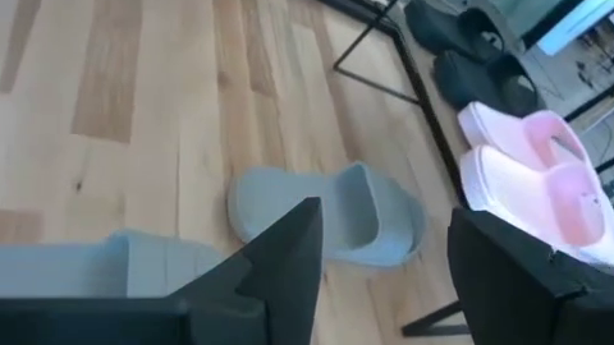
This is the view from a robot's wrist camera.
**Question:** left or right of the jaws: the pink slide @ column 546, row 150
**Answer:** right

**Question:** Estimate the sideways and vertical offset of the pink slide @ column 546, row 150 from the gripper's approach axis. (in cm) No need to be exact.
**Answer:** It's 23 centimetres to the right and 13 centimetres down.

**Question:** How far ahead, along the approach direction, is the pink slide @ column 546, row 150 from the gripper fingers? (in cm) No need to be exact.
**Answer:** I'd say 36 centimetres.

